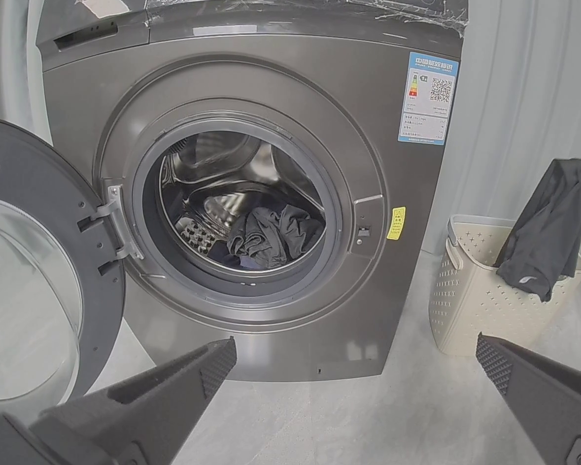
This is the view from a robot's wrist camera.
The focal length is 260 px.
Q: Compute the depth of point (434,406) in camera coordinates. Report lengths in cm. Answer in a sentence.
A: In camera coordinates, point (434,406) has a depth of 51 centimeters.
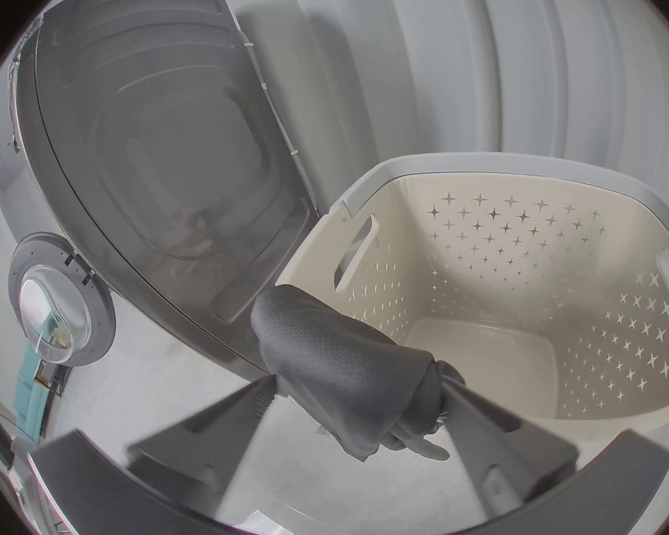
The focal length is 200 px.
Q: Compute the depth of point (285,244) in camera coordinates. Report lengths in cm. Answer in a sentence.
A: In camera coordinates, point (285,244) has a depth of 39 centimeters.
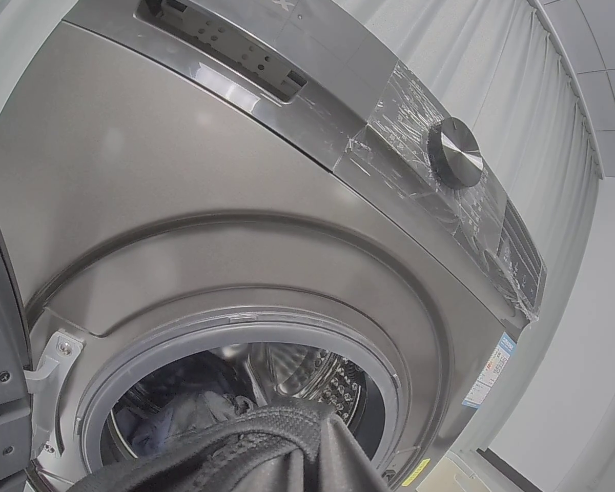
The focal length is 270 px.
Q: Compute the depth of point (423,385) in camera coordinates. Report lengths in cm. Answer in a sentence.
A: In camera coordinates, point (423,385) has a depth of 26 centimeters.
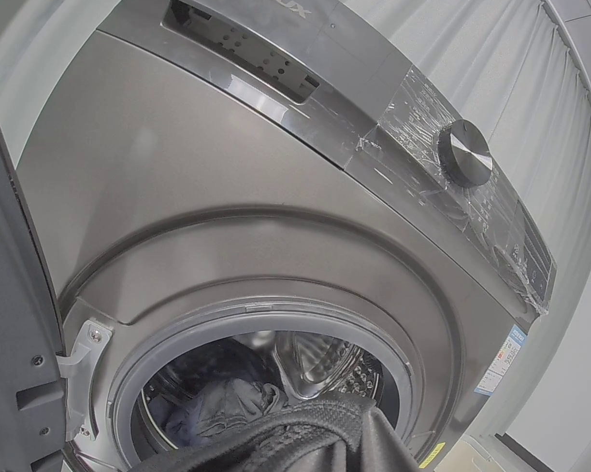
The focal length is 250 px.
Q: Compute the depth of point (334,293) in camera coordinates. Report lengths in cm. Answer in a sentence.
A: In camera coordinates, point (334,293) has a depth of 19 centimeters.
